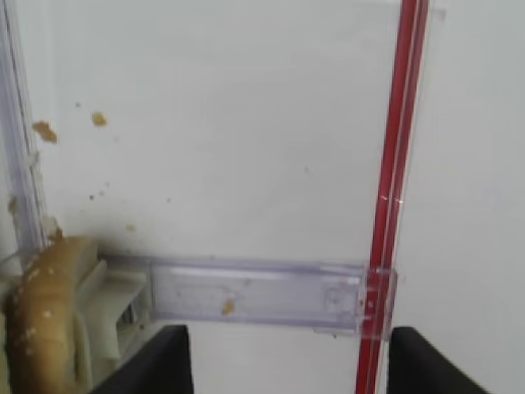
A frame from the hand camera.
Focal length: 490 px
Query: Tell me if the tool tip is pointed at the red strip located at (389, 224) with no more than 3 cm of miss. True or false?
Result: False
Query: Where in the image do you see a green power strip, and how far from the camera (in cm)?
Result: I don't see any green power strip in this image.
